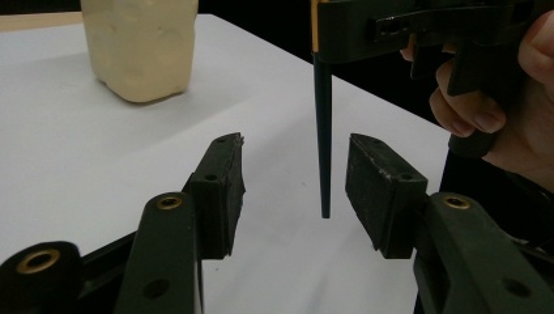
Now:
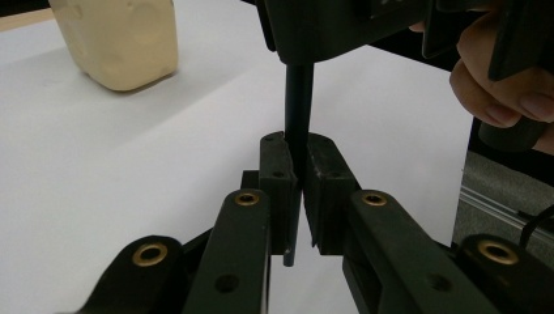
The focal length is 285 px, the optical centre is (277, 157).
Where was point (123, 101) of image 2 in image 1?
[135, 112]
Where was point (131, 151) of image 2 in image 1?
[141, 159]
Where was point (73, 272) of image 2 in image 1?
hidden
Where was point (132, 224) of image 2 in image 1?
hidden
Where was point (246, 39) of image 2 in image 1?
[251, 69]
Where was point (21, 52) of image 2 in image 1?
[39, 54]
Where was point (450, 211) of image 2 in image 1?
hidden
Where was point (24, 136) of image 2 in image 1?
[40, 133]
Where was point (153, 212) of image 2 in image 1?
hidden
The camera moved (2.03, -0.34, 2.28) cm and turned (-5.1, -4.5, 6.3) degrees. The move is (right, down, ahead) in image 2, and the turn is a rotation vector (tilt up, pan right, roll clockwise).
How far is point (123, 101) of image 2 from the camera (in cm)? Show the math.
Same point in image 1: (135, 112)
Lens distortion: small
Without the rotation = (135, 112) rotated by (5.1, 4.5, -6.3) degrees = (155, 102)
Disparity in x = 155 - 123 = 32 px
Pixels from centre = 155 - 277 = -122 px
Depth = (focal length × move right - pixels from centre × move ahead) / disparity = (285 × 2.03 - (-122) × 2.28) / 32 = (578.55 - (-278.16)) / 32 = 856.71 / 32 = 26.8 cm
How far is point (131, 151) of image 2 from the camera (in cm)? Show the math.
Same point in image 1: (141, 159)
Lens distortion: small
Without the rotation = (141, 159) rotated by (5.1, 4.5, -6.3) degrees = (167, 147)
Disparity in x = 167 - 131 = 36 px
Pixels from centre = 167 - 277 = -110 px
Depth = (focal length × move right - pixels from centre × move ahead) / disparity = (285 × 2.03 - (-110) × 2.28) / 36 = (578.55 - (-250.8)) / 36 = 829.35 / 36 = 23.0 cm
